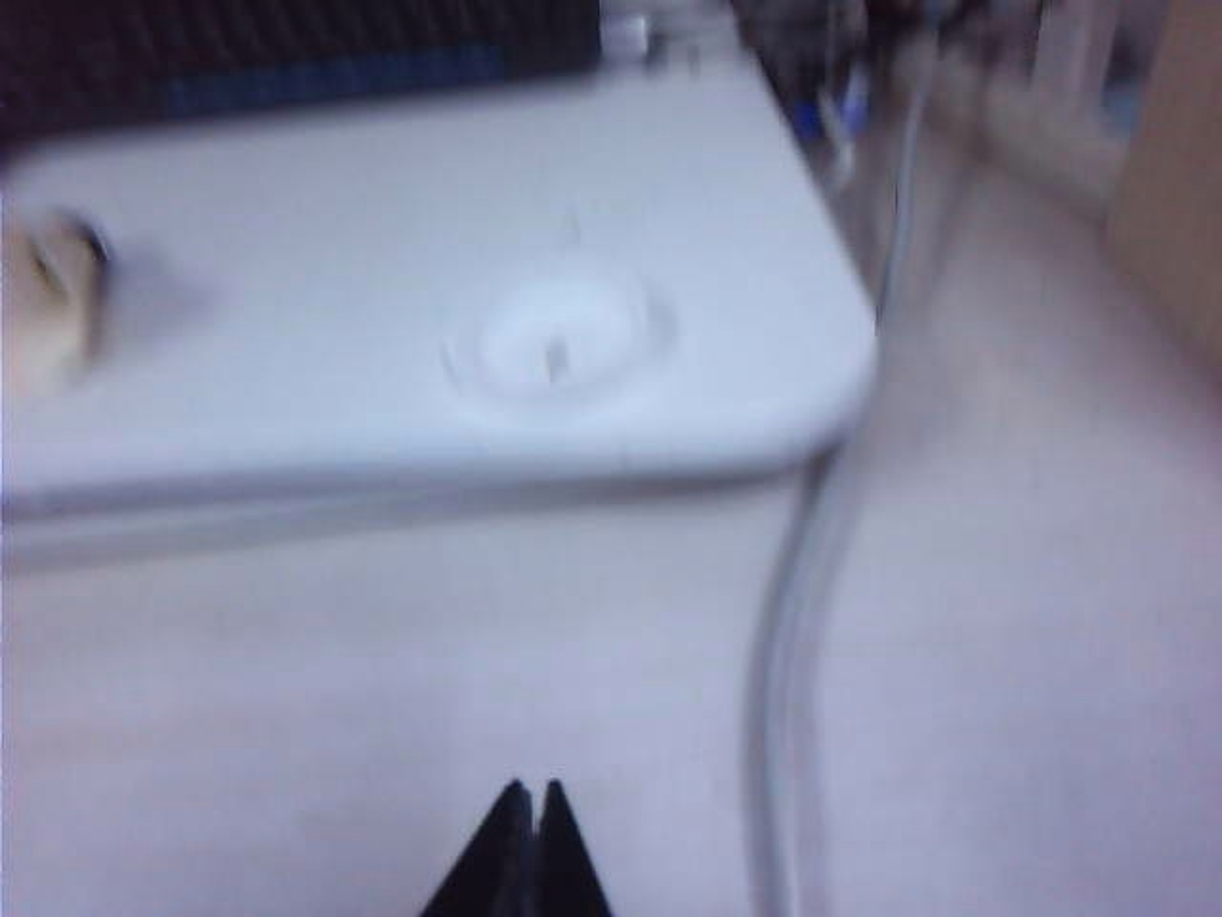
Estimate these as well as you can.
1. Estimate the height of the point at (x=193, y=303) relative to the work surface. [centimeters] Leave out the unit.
5.7
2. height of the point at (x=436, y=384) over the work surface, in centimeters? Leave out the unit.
5.7
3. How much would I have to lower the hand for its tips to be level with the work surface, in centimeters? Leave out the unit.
13.9
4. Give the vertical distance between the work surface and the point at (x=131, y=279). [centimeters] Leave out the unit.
5.6
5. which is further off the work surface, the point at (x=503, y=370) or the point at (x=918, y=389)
point at (x=503, y=370)
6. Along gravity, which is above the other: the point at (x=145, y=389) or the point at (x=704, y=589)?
point at (x=145, y=389)
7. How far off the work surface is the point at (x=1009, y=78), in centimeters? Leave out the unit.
3.8
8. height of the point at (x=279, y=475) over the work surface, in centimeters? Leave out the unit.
4.5
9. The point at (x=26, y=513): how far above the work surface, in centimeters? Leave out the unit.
3.3
